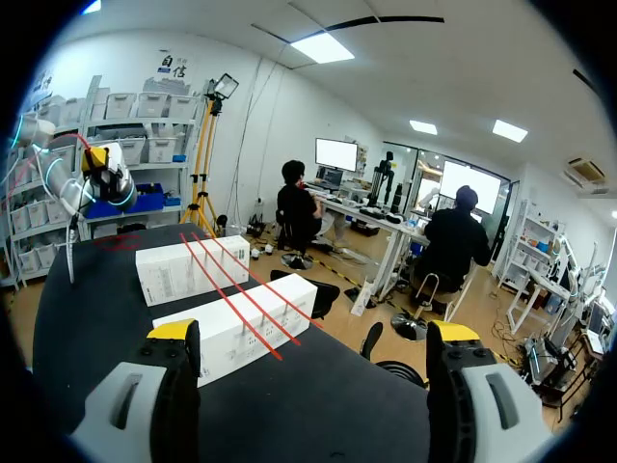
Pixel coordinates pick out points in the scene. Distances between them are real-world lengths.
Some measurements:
pixel column 367, row 152 to pixel column 315, row 264 dist: 3.99 meters.
pixel column 246, row 211 to pixel column 302, row 336 dist: 2.82 meters.
nearest to cam (pixel column 469, row 205|pixel column 209, row 197): Pixel column 469, row 205.
